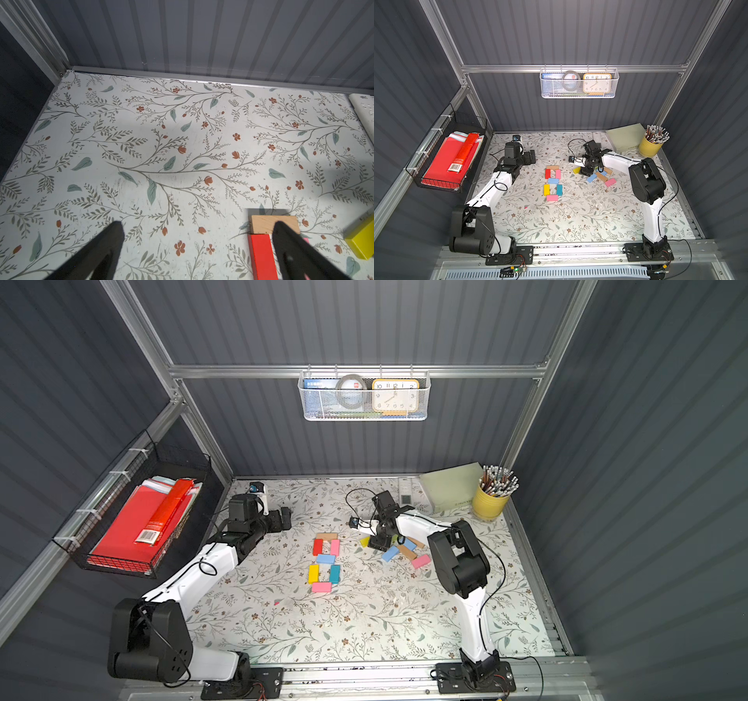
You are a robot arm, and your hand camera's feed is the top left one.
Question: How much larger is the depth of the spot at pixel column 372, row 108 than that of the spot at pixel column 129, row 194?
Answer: around 9 centimeters

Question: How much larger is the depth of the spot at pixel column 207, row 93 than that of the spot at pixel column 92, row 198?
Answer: around 11 centimeters

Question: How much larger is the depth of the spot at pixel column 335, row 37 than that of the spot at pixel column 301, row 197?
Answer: around 6 centimeters

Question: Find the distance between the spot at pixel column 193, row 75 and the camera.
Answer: around 44 centimeters

